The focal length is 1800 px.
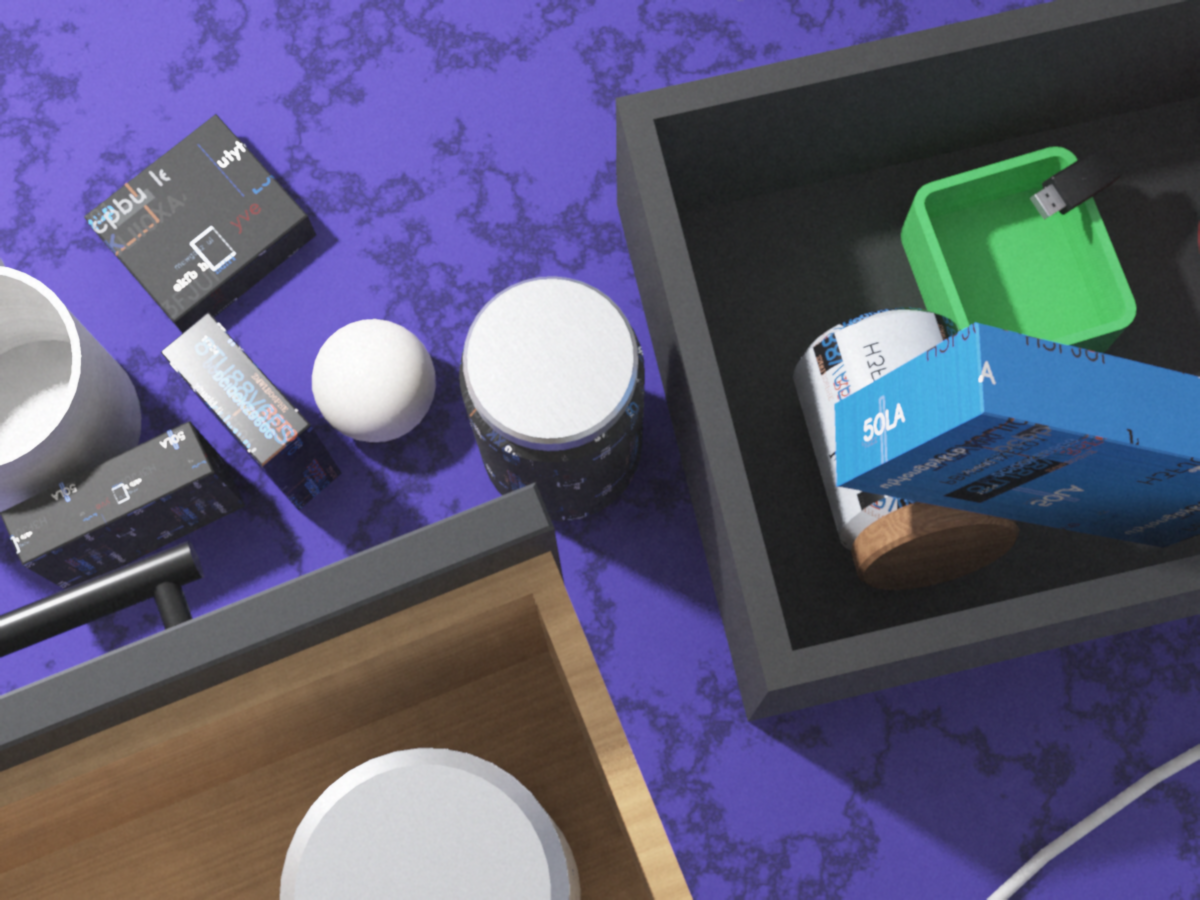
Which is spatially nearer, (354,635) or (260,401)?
(354,635)

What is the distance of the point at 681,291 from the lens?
2.457 feet

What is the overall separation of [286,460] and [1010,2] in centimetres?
43.3

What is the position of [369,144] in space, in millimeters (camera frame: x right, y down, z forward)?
(-115, -152, 896)

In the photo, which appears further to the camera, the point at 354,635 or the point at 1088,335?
the point at 1088,335

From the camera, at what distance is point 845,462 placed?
719 millimetres

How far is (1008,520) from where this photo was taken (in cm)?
76.2

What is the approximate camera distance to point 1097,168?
832 mm

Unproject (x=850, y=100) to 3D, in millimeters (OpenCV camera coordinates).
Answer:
(111, -155, 798)

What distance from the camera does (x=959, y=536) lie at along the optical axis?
0.762 metres

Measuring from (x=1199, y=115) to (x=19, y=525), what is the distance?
593 mm

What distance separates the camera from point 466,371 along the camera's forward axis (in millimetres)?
721

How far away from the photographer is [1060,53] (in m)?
0.802

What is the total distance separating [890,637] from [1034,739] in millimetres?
148

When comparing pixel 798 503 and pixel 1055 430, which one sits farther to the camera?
pixel 798 503

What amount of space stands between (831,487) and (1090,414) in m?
0.148

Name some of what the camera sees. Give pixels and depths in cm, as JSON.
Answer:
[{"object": "plug", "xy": [1075, 184], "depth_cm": 82.5}, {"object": "box", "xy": [252, 410], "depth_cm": 77.0}]

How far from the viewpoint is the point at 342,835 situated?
0.410 metres
